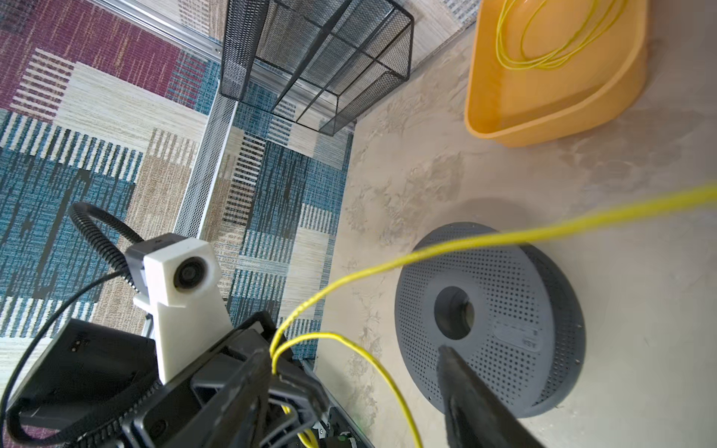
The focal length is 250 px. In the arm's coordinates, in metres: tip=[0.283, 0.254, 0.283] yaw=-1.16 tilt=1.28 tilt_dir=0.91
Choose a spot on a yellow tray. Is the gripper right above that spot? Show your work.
Yellow tray: at (531, 106)
Spot straight below the gripper: (616, 371)
Offset right in the image ≈ 0.036 m (as if seen from straight overhead; perspective puts the point's pixel left of the landing spot)
Offset up in the image ≈ 0.282 m
Image right, in the arm's axes = (cos(yaw), sin(yaw)) = (cos(-1.16), sin(-1.16)) = (0.399, -0.917)
Image up, in the arm's axes = (-sin(yaw), cos(yaw)) = (0.917, 0.399)
Move = offset right × image right + offset up × image up = 0.036 × (0.399, -0.917) + 0.282 × (0.917, 0.399) = (0.273, 0.080) m
New position = tip + move = (0.283, 0.254) + (0.273, 0.080) = (0.556, 0.334) m
Distance to move = √(0.273² + 0.080²) = 0.284 m
Lined up (within 0.02 m)? 0.284 ≥ 0.02, so no
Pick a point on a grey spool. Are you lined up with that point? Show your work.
Grey spool: at (489, 302)
Spot straight below the gripper: (616, 371)
Offset right in the image ≈ -0.057 m
Offset up in the image ≈ 0.059 m
Image right, in the arm's axes = (cos(yaw), sin(yaw)) = (cos(-1.16), sin(-1.16)) = (0.399, -0.917)
Image up, in the arm's axes = (-sin(yaw), cos(yaw)) = (0.917, 0.399)
Move = offset right × image right + offset up × image up = -0.057 × (0.399, -0.917) + 0.059 × (0.917, 0.399) = (0.031, 0.076) m
New position = tip + move = (0.283, 0.254) + (0.031, 0.076) = (0.314, 0.330) m
Distance to move = √(0.031² + 0.076²) = 0.082 m
Lined up (within 0.02 m)? 0.082 ≥ 0.02, so no
